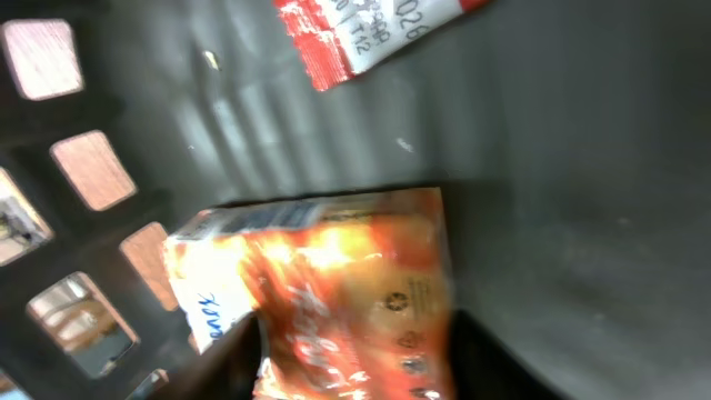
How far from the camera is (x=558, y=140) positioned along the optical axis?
0.077m

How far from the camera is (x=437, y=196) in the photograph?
0.092m

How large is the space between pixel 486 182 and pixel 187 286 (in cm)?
8.0

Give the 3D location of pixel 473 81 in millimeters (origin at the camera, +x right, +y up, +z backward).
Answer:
(25, 26, -77)

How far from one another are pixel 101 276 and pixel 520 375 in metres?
0.105

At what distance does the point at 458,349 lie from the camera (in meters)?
0.076

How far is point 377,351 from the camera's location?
0.265 ft

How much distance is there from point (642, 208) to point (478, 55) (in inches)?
1.94

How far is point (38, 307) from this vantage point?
0.086 metres

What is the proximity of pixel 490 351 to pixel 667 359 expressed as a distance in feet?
0.206

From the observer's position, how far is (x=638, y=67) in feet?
0.219

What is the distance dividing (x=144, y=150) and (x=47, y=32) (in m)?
0.035

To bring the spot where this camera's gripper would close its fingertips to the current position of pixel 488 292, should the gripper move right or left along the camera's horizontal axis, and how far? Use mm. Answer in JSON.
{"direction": "right", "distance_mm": 39}

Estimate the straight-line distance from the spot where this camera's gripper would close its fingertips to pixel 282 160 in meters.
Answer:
0.051

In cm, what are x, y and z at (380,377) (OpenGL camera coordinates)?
(0.6, -4.1, -8.3)

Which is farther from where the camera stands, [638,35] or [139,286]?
[139,286]

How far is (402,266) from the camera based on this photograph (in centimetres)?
7.3

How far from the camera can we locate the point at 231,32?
9.2 centimetres

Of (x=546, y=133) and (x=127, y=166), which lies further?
(x=127, y=166)

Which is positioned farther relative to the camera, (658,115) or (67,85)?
(67,85)

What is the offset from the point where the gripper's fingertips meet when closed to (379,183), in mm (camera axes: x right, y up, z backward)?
(7, 38, -2)

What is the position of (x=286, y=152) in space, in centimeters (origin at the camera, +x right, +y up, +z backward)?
(-2.0, 1.4, -10.3)

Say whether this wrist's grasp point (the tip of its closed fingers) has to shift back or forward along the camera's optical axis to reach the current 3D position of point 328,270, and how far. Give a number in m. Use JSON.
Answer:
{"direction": "back", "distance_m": 0.018}

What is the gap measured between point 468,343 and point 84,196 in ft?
0.338

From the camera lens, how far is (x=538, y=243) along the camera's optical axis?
91 mm
